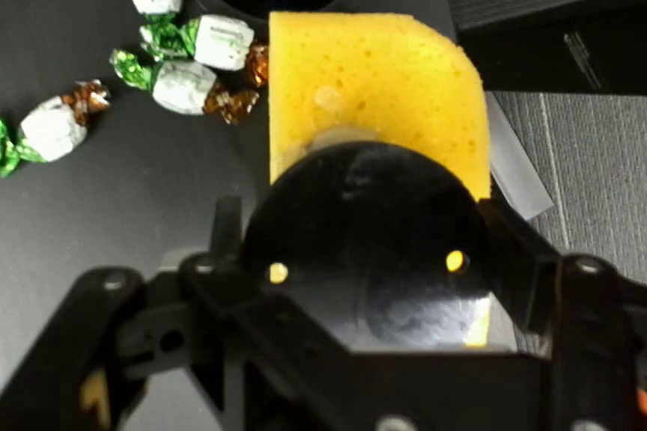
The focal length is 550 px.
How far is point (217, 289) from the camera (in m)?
0.110
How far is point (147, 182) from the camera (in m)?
0.241
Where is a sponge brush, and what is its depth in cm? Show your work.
Position in the image: (383, 79)
Endpoints: (269, 104), (486, 108)
Size in the image = √((486 − 269)² + (108 − 104)²) = 217 px
True size ≈ 6.6 cm
Distance from the camera = focal length × true size / size in the image = 550 × 6.6 / 217 = 16.7 cm
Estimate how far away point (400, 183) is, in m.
0.144
